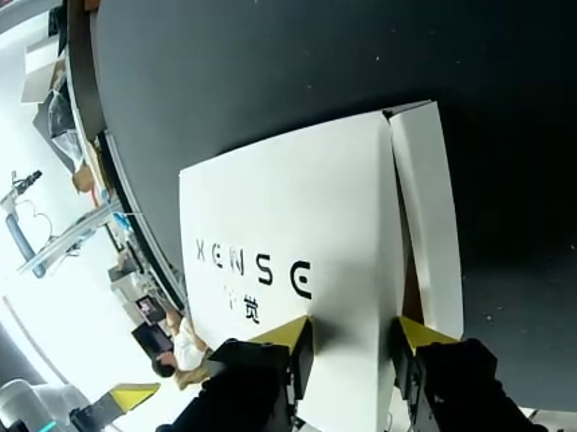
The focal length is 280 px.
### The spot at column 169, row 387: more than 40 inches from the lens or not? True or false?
True.

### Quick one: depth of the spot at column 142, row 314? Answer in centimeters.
Approximately 267.9 centimeters.

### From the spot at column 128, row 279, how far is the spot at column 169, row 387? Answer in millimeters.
Approximately 1280 millimeters.

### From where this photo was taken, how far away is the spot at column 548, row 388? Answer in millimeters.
Approximately 107 millimeters.

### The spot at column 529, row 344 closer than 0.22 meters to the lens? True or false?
True.

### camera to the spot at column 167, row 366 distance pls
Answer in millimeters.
Approximately 1999 millimeters.

